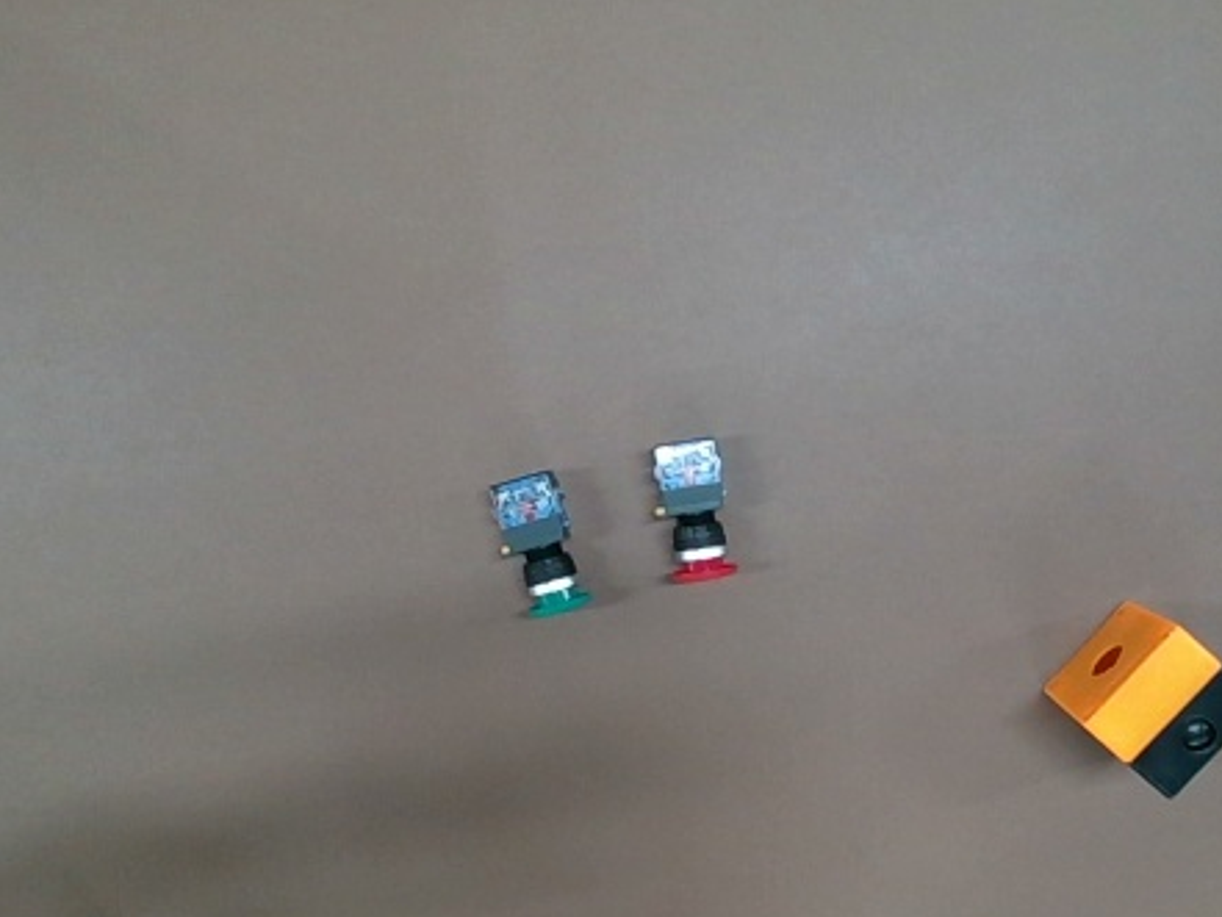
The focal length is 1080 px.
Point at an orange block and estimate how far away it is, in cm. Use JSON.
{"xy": [1134, 677], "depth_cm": 55.6}
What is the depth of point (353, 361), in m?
0.599
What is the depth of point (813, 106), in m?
0.572
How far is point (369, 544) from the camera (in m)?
0.619
